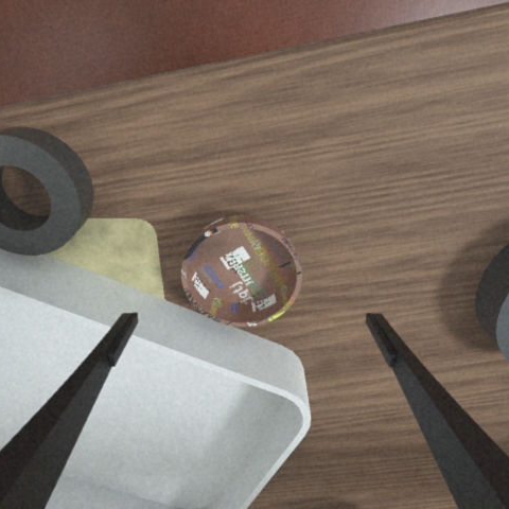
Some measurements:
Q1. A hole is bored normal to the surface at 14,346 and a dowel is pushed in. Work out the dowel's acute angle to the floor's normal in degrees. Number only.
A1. 0

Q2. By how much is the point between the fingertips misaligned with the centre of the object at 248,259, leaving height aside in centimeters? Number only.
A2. 1

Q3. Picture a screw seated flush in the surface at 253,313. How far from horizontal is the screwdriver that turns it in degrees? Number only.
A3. 7

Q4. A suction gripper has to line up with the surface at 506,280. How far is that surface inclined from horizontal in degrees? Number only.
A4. 90

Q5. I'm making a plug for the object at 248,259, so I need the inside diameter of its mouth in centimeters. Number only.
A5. 6

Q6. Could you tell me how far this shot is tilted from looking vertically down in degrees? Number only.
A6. 28

